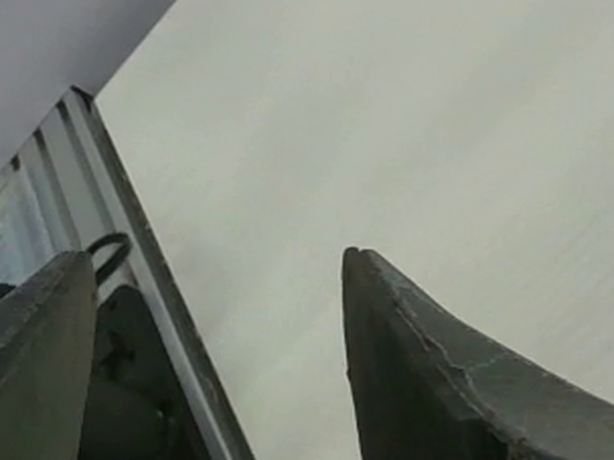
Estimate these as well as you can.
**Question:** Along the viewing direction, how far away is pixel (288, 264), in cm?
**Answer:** 43.9

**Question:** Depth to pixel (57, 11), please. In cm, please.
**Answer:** 61.4

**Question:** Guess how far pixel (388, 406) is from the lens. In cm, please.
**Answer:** 11.0

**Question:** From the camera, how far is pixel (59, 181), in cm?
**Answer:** 60.9

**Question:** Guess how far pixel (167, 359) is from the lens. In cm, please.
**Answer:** 46.0

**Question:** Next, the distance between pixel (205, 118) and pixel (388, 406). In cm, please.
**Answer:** 43.3

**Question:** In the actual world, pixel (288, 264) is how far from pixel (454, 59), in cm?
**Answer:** 12.7

